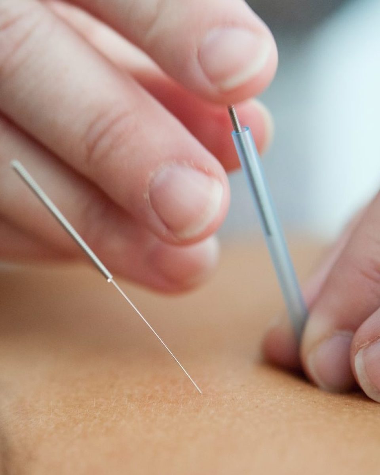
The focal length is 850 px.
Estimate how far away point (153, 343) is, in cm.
16.5
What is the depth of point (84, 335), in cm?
16.6
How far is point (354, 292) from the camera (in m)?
0.149
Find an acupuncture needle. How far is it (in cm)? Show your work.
Pixel: (270, 224)
Edges: (232, 104), (300, 338)
Apparent size = sqrt((300 - 232)**2 + (338 - 104)**2) = 244 px
Actual size ~ 4.4 cm
Depth = focal length * actual size / apparent size = 850 * 4.4 / 244 = 15.3 cm
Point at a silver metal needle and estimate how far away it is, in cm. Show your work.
Pixel: (86, 249)
Edges: (12, 160), (200, 392)
Apparent size = sqrt((200 - 12)**2 + (392 - 160)**2) = 299 px
Actual size ~ 5.0 cm
Depth = focal length * actual size / apparent size = 850 * 5.0 / 299 = 14.2 cm
